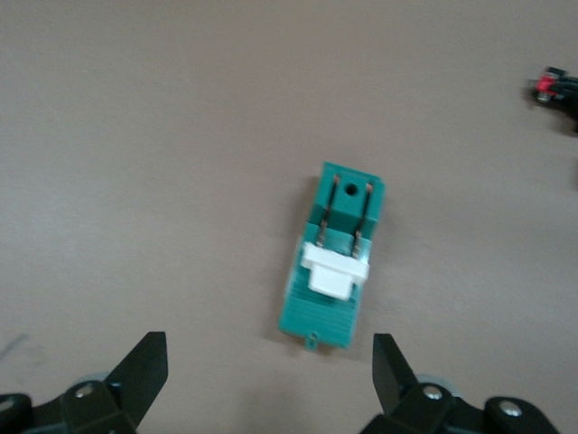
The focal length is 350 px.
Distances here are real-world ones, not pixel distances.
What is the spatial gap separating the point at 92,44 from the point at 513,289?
1.305 ft

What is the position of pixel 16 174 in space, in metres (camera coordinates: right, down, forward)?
(-0.204, -0.035, 0.258)

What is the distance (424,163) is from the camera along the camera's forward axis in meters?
0.286

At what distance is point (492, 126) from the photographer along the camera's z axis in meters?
0.304

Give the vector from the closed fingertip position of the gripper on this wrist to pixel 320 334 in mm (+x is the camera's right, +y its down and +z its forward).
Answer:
(27, 4, 39)

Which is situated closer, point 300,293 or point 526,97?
point 300,293

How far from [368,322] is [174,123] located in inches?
8.39

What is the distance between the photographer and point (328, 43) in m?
0.325

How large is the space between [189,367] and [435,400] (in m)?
0.164

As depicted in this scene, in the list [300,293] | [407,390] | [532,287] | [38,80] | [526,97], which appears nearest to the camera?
[407,390]

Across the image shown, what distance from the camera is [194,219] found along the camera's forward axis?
10.03 inches

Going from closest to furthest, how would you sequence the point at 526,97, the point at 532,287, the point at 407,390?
the point at 407,390
the point at 532,287
the point at 526,97

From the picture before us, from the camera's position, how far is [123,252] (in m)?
0.242

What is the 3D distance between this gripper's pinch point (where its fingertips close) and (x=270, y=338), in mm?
66

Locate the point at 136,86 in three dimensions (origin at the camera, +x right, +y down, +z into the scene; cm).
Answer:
(-13.1, -11.3, 29.3)

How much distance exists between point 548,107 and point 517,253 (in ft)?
0.501

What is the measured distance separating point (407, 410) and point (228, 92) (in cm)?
27.2

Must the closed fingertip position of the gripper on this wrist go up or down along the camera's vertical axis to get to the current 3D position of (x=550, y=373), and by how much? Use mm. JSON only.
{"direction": "down", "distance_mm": 40}

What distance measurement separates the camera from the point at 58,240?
24.2 centimetres

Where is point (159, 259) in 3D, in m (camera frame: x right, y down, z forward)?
(-0.092, 0.026, 0.242)

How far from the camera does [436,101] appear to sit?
1.016 feet

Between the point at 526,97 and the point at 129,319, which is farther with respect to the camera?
the point at 526,97

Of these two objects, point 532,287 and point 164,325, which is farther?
point 532,287

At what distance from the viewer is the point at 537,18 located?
0.356m

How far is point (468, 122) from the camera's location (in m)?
0.304

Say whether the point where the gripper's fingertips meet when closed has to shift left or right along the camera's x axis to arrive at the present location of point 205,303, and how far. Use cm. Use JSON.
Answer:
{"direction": "left", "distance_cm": 4.7}

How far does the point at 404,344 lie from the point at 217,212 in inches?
6.26
